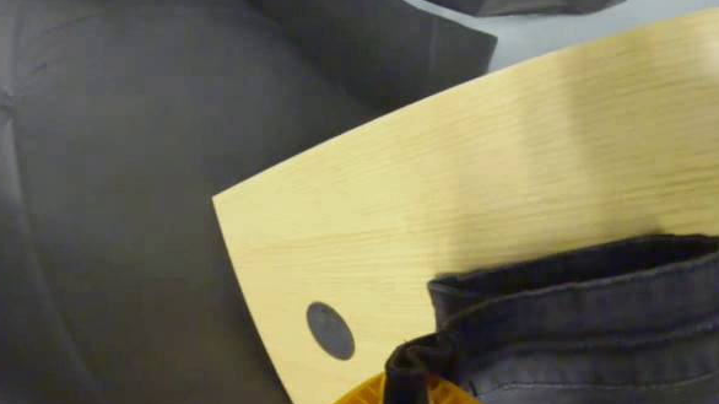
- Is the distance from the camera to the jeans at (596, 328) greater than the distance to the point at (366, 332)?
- no
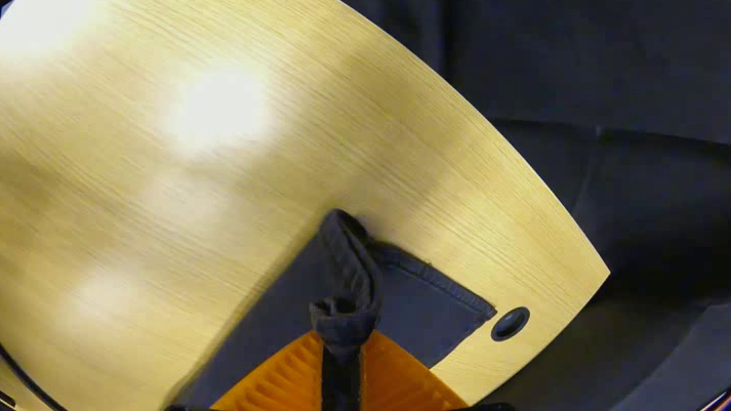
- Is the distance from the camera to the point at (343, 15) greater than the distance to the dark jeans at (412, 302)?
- no
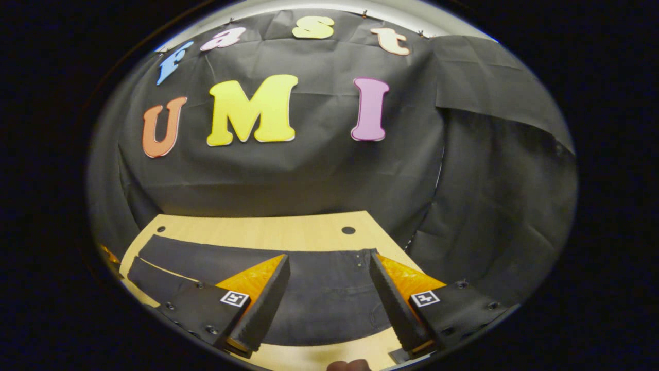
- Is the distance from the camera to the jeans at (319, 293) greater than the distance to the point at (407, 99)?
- no
